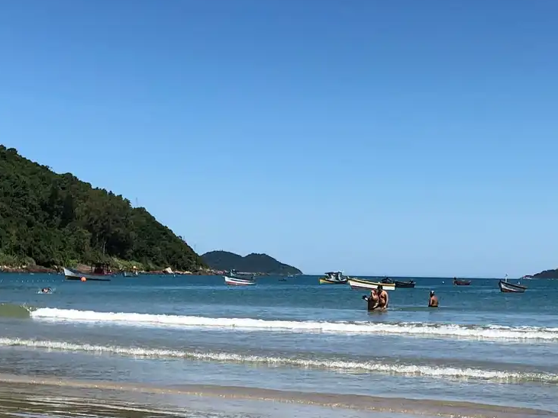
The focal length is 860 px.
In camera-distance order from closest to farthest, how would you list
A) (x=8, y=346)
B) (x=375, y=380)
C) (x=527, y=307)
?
(x=375, y=380) < (x=8, y=346) < (x=527, y=307)

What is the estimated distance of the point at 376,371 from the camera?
19.0 m

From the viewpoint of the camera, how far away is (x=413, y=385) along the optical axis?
16737 mm

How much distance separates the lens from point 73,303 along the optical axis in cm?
5582

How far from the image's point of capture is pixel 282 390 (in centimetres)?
1570

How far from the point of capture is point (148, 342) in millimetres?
25446

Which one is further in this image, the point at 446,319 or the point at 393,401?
the point at 446,319

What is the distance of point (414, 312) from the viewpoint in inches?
1967

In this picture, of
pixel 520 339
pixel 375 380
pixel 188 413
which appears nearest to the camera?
pixel 188 413

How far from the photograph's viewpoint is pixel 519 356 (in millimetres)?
23317

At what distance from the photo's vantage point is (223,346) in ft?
80.5

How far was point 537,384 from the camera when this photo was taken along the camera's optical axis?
1737 cm

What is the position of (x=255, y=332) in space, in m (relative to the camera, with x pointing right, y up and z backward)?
(-0.85, -4.45, -30.98)

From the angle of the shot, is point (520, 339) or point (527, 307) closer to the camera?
point (520, 339)

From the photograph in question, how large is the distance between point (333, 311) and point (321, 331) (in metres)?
20.1

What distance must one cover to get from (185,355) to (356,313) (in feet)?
95.9

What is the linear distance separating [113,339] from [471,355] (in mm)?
10483

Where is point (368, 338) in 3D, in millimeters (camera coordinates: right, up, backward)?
(3002, -4357, -29146)

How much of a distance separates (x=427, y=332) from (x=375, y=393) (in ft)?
55.0

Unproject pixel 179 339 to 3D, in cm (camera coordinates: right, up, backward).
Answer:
(-314, -411, -2727)

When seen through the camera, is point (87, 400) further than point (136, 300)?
No

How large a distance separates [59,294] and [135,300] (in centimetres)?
952

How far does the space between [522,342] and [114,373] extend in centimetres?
1586
